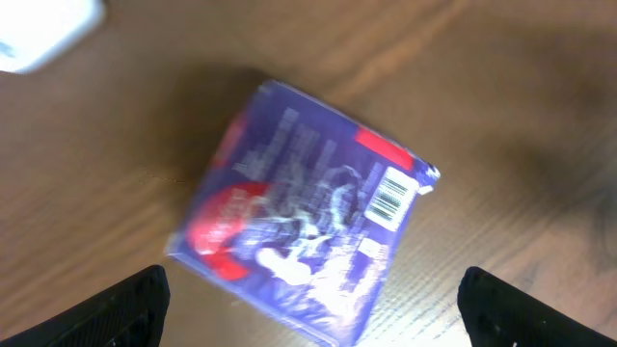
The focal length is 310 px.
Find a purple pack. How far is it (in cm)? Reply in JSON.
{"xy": [290, 234], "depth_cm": 17.1}
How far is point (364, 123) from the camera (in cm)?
23.7
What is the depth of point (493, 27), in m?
0.247
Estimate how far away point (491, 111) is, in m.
0.241
